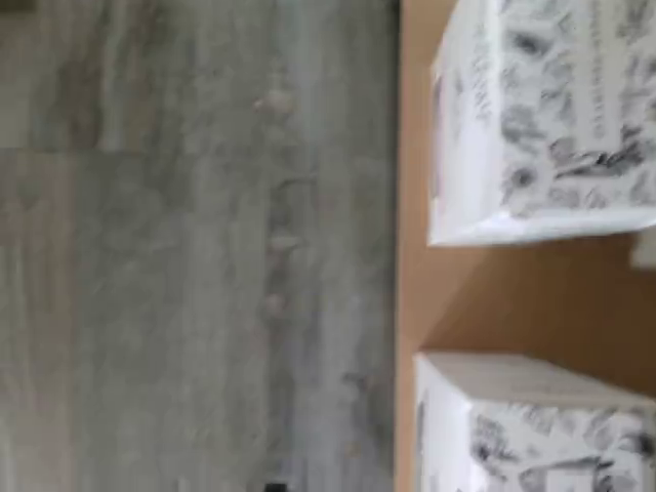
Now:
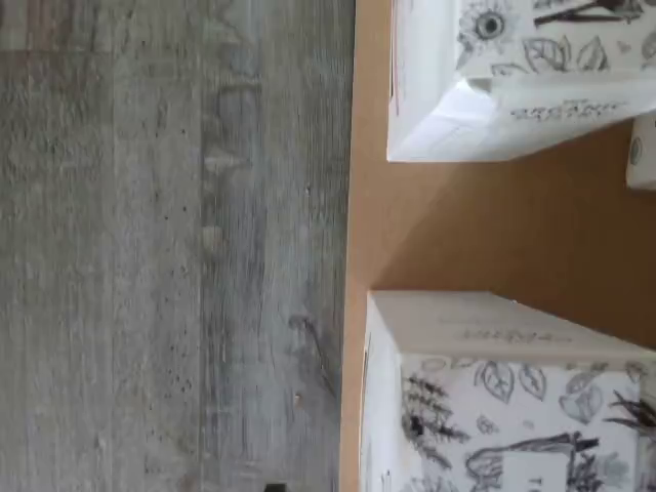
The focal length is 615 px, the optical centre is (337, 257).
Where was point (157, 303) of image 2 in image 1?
[229, 364]
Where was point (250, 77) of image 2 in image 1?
[308, 172]
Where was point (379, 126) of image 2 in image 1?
[422, 216]
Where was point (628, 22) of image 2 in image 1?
[618, 176]
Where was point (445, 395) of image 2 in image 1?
[503, 430]
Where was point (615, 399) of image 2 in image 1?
[624, 433]
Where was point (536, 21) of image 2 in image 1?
[555, 176]
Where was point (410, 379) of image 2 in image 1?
[477, 420]
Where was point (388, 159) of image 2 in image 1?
[429, 244]
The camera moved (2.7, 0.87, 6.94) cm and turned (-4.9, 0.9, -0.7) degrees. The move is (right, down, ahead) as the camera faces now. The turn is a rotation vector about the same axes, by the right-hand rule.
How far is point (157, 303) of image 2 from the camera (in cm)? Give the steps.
Same point in image 1: (229, 364)
Lens distortion: small
With the camera's turn undone = (229, 364) rotated by (4.9, -0.9, 0.7) degrees = (219, 309)
Shift in x = 219 - 157 = 62 px
Pixels from centre = 219 - 337 = -118 px
Depth = (focal length * move right - pixels from centre * move ahead) / shift = (615 * 2.7 - (-118) * 6.94) / 62 = (1660.5 - (-818.92)) / 62 = 2479.42 / 62 = 40.0 cm
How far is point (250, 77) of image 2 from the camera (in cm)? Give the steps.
Same point in image 1: (308, 172)
Lens distortion: small
With the camera's turn undone = (308, 172) rotated by (4.9, -0.9, 0.7) degrees = (299, 117)
Shift in x = 299 - 250 = 49 px
Pixels from centre = 299 - 337 = -38 px
Depth = (focal length * move right - pixels from centre * move ahead) / shift = (615 * 2.7 - (-38) * 6.94) / 49 = (1660.5 - (-263.72)) / 49 = 1924.22 / 49 = 39.3 cm
